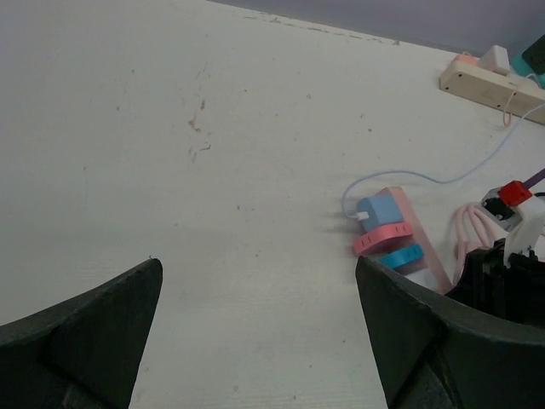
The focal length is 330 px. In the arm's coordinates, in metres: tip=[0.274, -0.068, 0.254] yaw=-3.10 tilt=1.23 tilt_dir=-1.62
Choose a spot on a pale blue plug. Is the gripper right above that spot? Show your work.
Pale blue plug: pixel (377, 210)
Where the gripper would land: (214, 308)
Error right in the image ≈ 0.186 m
Error up in the image ≈ 0.115 m
Image right, in the arm's axes = (cos(yaw), sin(yaw)) = (cos(-3.10), sin(-3.10)) = (-0.999, -0.042)
Image up, in the arm's axes = (-sin(yaw), cos(yaw)) = (0.042, -0.999)
Move = error right · image right + error up · image up = 0.186 · (-0.999, -0.042) + 0.115 · (0.042, -0.999) = (-0.181, -0.123) m
New position = tip + move = (0.274, -0.068) + (-0.181, -0.123) = (0.093, -0.191) m
Length of the move = √((-0.181)² + (-0.123)²) = 0.219 m
Lined up (within 0.02 m)? 0.219 ≥ 0.02, so no
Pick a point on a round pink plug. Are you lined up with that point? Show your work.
Round pink plug: pixel (383, 239)
Where the gripper would land: (214, 308)
Error right in the image ≈ 0.183 m
Error up in the image ≈ 0.074 m
Image right, in the arm's axes = (cos(yaw), sin(yaw)) = (cos(-3.10), sin(-3.10)) = (-0.999, -0.042)
Image up, in the arm's axes = (-sin(yaw), cos(yaw)) = (0.042, -0.999)
Move = error right · image right + error up · image up = 0.183 · (-0.999, -0.042) + 0.074 · (0.042, -0.999) = (-0.180, -0.082) m
New position = tip + move = (0.274, -0.068) + (-0.180, -0.082) = (0.094, -0.150) m
Length of the move = √((-0.180)² + (-0.082)²) = 0.198 m
Lined up (within 0.02 m)? 0.198 ≥ 0.02, so no
